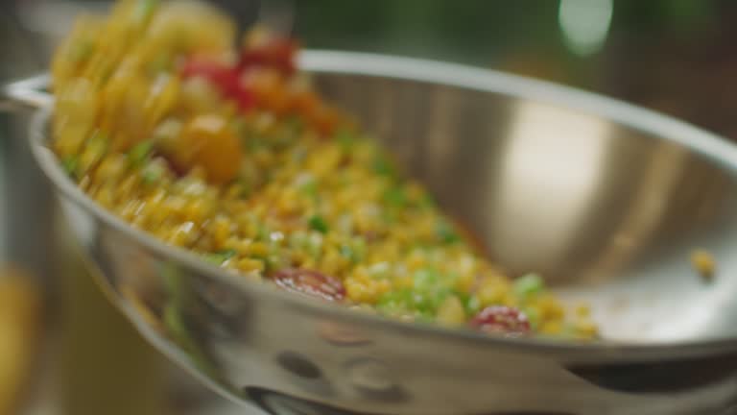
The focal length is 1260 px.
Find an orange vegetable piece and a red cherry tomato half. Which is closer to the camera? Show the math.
Orange vegetable piece: pixel (209, 148), depth ≈ 48.7 cm
Red cherry tomato half: pixel (310, 283), depth ≈ 41.3 cm
Comparison: 41.3 < 48.7
Answer: red cherry tomato half
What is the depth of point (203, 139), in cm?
48.3
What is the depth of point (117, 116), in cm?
45.3
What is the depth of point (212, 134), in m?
0.488
